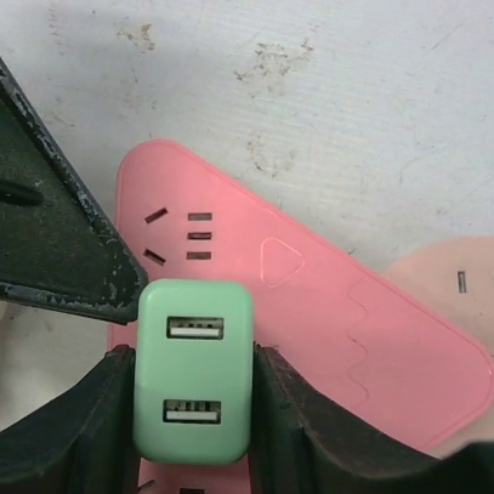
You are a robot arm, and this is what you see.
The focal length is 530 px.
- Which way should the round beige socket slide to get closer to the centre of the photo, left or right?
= left
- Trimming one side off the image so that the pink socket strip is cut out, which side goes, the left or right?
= right
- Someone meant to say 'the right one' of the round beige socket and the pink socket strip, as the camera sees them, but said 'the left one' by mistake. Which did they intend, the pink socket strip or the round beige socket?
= the round beige socket
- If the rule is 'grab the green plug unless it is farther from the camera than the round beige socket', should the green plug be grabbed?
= yes
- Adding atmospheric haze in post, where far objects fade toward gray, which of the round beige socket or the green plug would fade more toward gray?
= the round beige socket
